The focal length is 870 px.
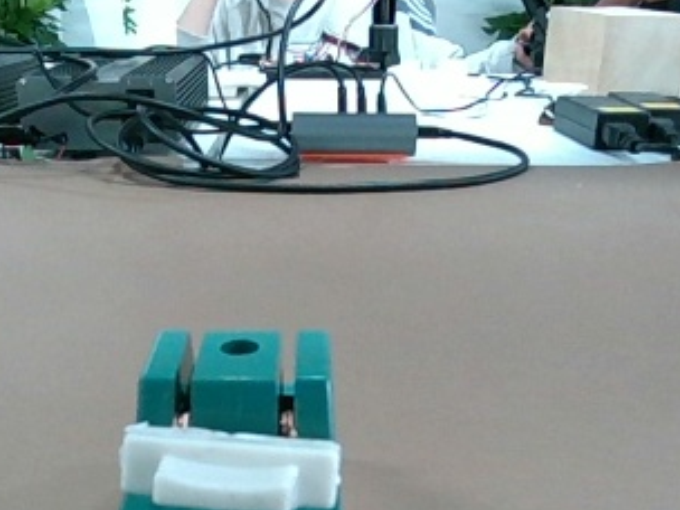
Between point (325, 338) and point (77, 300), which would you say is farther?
point (77, 300)

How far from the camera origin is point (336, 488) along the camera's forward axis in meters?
0.157

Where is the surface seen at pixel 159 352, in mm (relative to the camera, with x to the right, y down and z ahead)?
(-41, 22, 193)

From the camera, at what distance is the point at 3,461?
0.234 metres

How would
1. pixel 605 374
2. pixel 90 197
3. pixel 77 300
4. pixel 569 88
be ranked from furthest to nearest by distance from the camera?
pixel 569 88
pixel 90 197
pixel 77 300
pixel 605 374

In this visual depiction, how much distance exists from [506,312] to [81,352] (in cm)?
16.7

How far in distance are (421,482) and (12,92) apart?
0.636 meters

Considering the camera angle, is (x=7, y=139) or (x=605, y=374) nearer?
(x=605, y=374)

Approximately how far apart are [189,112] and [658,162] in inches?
13.30

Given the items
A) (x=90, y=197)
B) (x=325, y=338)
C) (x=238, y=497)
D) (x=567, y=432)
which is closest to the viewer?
(x=238, y=497)

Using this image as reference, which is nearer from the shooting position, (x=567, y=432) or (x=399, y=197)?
(x=567, y=432)

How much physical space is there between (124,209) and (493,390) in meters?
0.287

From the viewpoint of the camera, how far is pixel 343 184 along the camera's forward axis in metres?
0.542

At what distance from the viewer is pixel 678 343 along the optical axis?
324 millimetres

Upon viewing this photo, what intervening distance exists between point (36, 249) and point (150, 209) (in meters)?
0.090

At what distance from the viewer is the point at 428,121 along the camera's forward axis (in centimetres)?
84.5

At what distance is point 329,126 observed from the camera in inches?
26.02

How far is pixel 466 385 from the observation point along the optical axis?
0.286 meters

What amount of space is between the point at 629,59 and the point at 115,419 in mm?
879

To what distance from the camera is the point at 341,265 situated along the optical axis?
1.335 ft

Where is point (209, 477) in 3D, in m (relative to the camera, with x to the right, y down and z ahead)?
(-0.022, 0.038, 0.144)

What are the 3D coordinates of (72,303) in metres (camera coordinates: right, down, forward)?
(-0.111, 0.020, 0.355)

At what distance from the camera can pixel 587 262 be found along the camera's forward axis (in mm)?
416
